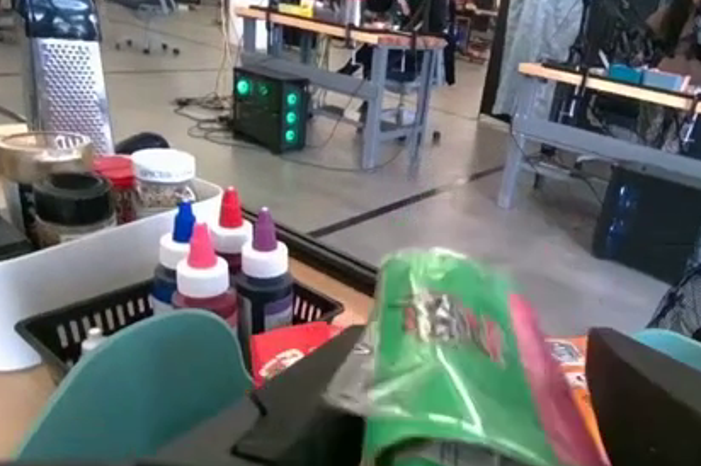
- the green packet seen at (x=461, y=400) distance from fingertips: 4.0cm
